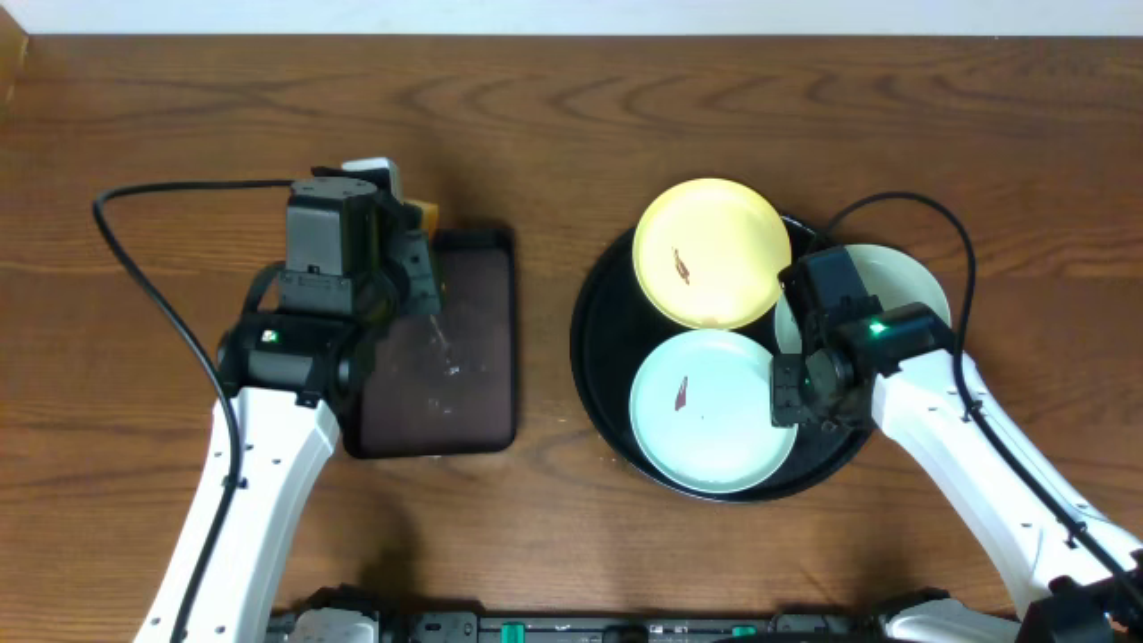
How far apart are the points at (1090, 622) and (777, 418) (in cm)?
35.7
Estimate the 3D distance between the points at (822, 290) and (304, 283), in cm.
39.0
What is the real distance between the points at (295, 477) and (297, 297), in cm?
13.1
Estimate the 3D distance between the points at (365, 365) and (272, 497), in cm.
11.5
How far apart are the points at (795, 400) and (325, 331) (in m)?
0.44
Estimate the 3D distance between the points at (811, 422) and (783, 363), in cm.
5.9
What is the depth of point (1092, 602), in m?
0.41
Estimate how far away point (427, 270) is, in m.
0.67
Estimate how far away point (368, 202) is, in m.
0.55
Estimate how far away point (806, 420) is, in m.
0.74
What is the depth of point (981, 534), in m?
0.49
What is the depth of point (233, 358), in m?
0.50
